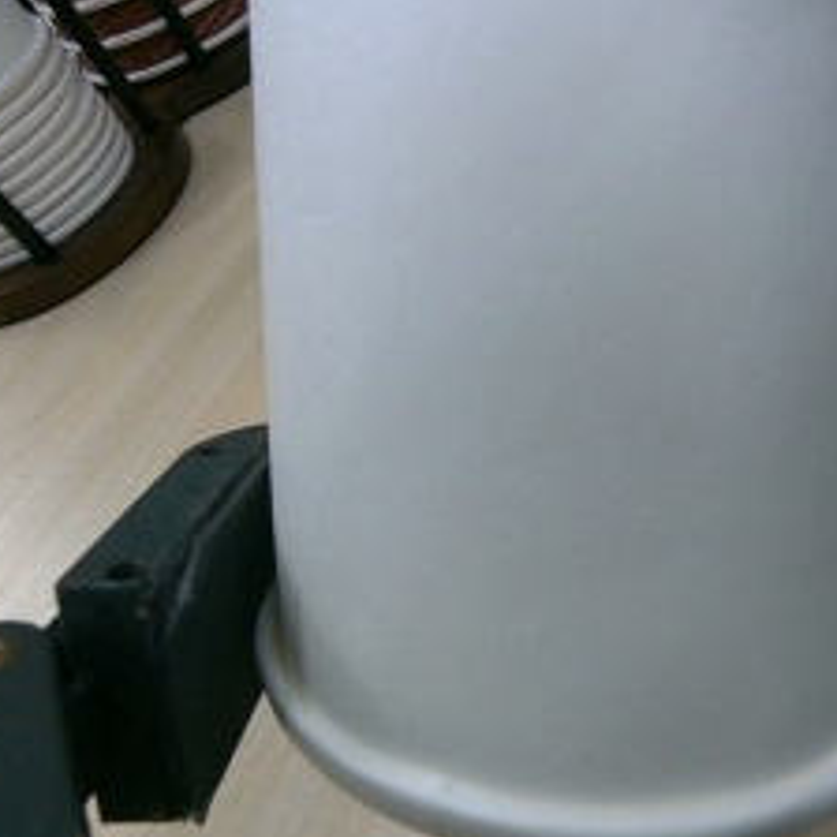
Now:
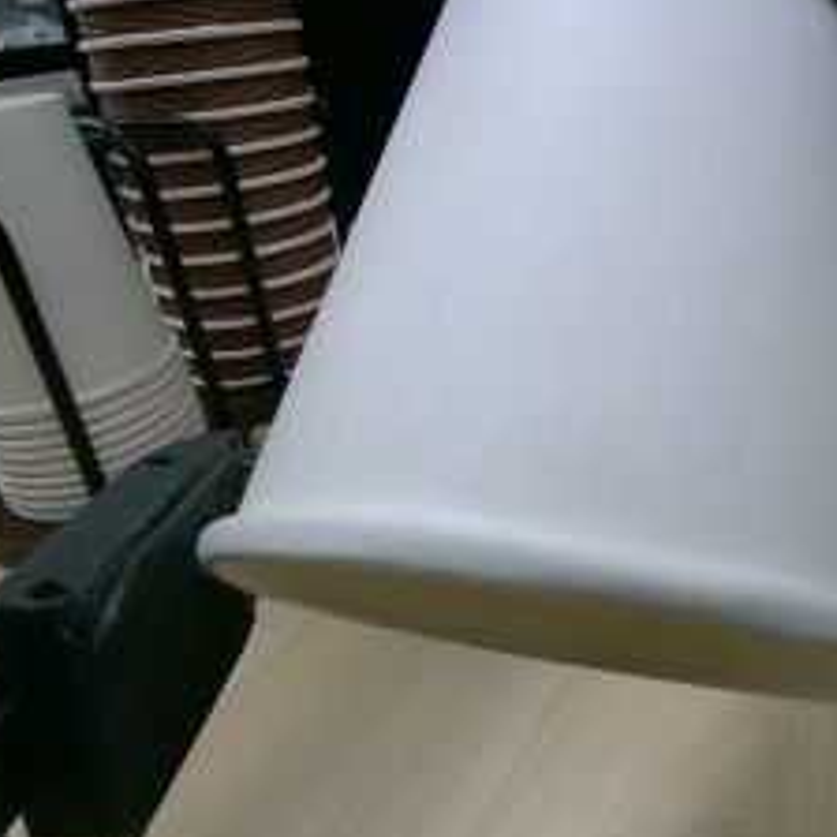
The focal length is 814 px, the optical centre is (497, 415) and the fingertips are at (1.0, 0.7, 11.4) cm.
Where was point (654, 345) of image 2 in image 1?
out of view
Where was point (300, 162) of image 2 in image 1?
out of view
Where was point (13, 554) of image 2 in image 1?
out of view
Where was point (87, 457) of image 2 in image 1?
out of view
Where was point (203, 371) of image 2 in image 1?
[99, 66]
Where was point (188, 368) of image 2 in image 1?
[76, 62]
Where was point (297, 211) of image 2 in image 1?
out of view
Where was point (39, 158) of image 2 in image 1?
out of view
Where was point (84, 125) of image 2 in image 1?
out of view
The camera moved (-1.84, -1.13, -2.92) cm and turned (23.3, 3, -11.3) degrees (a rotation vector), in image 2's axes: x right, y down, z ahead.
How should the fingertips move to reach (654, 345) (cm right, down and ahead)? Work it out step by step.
Same point in image 1: out of view, so can't triangulate
Depth by eye ≈ 5.5 cm
Right of the camera = (x − centre x) × depth ÷ focal length = (654 − 497) × 5.5 ÷ 814 = 1.1 cm
Down from the camera = (y − centre y) × depth ÷ focal length = (345 − 415) × 5.5 ÷ 814 = -0.5 cm
From the fingertips = (right, down, depth) − fingertips = (1.1, -0.5, 5.5) − (1.0, 0.7, 11.4) = (0.1, -1.2, -5.9) cm
Between the fingers? no
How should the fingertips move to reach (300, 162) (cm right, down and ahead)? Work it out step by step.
Same point in image 1: out of view, so can't triangulate
Depth by eye ≈ 33.0 cm
Right of the camera = (x − centre x) × depth ÷ focal length = (300 − 497) × 33.0 ÷ 814 = -8.0 cm
Down from the camera = (y − centre y) × depth ÷ focal length = (162 − 415) × 33.0 ÷ 814 = -10.3 cm
From the fingertips = (right, down, depth) − fingertips = (-8.0, -10.3, 33.0) − (1.0, 0.7, 11.4) = (-9.0, -11.0, 21.6) cm
Between the fingers? no
